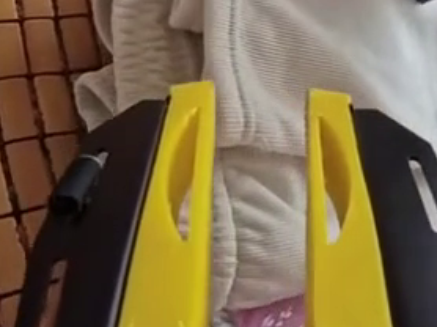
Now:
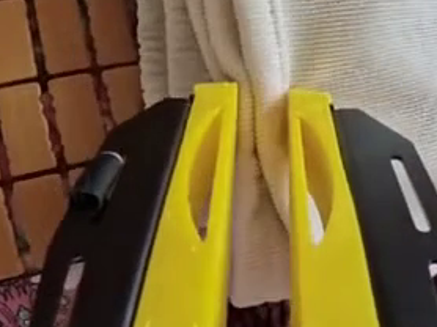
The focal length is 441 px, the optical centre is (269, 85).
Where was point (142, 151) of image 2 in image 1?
moved
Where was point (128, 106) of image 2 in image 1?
hidden
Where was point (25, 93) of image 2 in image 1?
[4, 226]
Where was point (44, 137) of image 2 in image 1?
[22, 261]
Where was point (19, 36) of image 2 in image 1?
out of view
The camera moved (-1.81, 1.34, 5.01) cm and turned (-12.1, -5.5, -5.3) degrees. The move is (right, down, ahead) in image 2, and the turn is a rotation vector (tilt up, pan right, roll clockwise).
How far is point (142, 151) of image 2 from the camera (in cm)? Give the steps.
In image 1: it moved, so can't triangulate
Depth by eye ~ 9.5 cm
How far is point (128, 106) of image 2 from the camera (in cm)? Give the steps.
In image 1: hidden, so can't triangulate
Depth by eye ~ 19.6 cm
